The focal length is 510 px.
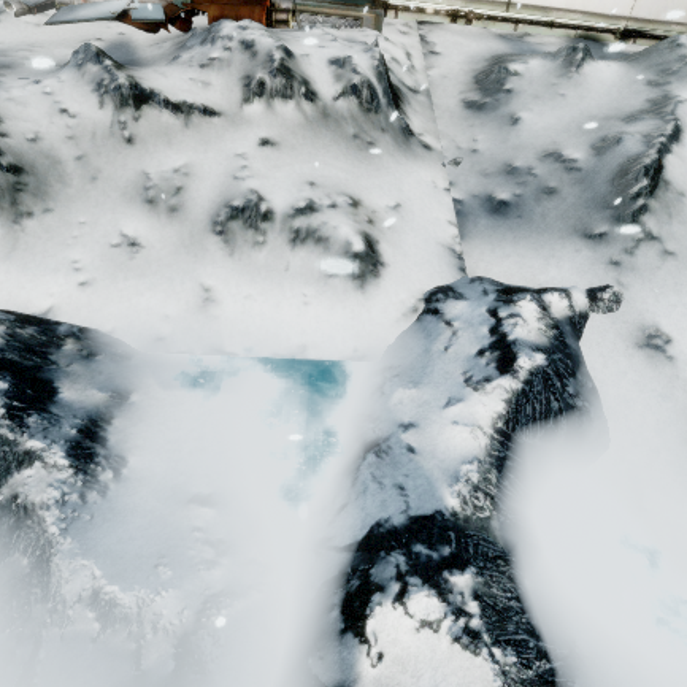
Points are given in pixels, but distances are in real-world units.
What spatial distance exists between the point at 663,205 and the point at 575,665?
3.66m

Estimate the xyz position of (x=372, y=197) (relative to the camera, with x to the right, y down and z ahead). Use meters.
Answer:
(0.25, -1.27, 4.27)

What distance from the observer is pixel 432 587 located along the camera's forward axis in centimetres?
217

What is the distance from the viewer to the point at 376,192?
14.2ft

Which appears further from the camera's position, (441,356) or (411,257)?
(411,257)

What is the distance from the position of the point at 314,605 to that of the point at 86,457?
4.51 feet

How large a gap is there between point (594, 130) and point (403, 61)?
8.17 feet

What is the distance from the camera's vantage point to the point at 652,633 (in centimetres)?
260

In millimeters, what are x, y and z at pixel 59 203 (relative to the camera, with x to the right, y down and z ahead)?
(-2093, -1049, 3808)

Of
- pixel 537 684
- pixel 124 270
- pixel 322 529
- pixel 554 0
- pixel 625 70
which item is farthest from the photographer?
pixel 554 0

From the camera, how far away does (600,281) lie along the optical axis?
13.0ft

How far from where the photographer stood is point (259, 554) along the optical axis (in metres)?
2.69

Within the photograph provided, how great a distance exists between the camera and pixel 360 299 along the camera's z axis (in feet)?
12.3

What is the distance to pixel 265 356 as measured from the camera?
3.51 metres

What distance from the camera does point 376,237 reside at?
4.00 m

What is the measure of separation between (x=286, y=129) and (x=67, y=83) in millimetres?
1785

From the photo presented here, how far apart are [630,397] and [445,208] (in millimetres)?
2224

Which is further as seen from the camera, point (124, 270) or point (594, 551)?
point (124, 270)

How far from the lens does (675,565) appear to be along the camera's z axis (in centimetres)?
277

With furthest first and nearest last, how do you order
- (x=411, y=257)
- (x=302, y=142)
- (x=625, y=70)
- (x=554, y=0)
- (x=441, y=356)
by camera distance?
(x=554, y=0) > (x=625, y=70) > (x=302, y=142) > (x=411, y=257) > (x=441, y=356)

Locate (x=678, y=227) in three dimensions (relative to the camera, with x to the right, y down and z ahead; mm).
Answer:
(2862, -998, 4126)

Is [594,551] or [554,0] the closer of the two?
[594,551]

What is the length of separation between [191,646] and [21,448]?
4.19 ft
